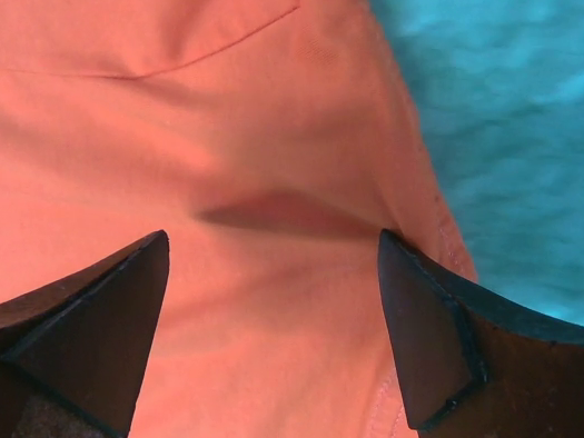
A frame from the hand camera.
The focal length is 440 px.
Operator: From the wrist camera, does the orange cloth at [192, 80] show up left or right of the gripper?
Robot: Left.
Operator: With 0.08 m more along my pointing direction, would I still be short of the orange cloth? Reply YES or NO.
Robot: NO.
